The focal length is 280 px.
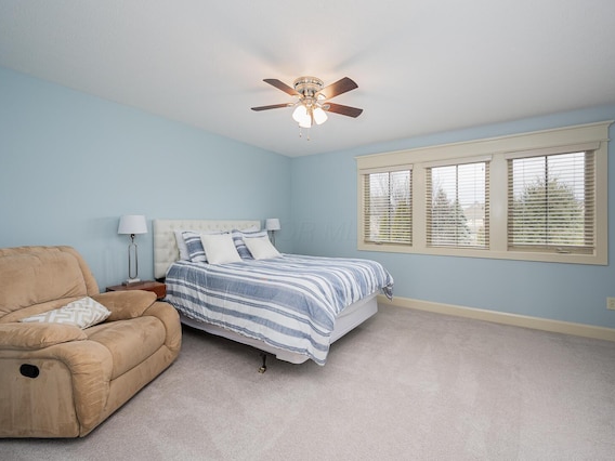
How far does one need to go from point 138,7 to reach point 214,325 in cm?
248

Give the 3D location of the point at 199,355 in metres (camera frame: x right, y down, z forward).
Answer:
(-1.03, 1.19, 2.68)

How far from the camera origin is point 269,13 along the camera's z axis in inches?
67.9

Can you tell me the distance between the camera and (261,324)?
7.66ft

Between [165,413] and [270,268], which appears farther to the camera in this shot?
[270,268]

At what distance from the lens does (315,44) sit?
2025mm

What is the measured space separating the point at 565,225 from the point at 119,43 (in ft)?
15.6

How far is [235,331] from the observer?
2.50 m

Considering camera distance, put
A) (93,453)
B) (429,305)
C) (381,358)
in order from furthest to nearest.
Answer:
(429,305) > (381,358) > (93,453)

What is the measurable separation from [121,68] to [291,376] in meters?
2.95

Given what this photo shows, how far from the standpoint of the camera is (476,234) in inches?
150

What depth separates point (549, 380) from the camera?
2.25m

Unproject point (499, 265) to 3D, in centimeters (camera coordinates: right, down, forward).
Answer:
(250, 46, 364)

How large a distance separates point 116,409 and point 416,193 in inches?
162

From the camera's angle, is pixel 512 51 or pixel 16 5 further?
pixel 512 51

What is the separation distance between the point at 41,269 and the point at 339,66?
9.22ft

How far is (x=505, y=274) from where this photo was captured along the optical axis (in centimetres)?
361

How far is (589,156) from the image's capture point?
3.16 meters

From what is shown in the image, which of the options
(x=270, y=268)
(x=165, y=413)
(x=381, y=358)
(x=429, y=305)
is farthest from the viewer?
(x=429, y=305)

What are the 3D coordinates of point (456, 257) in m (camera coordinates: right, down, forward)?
(2.08, 0.37, 3.93)

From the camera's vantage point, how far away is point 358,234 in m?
4.74

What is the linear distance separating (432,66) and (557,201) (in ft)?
7.90
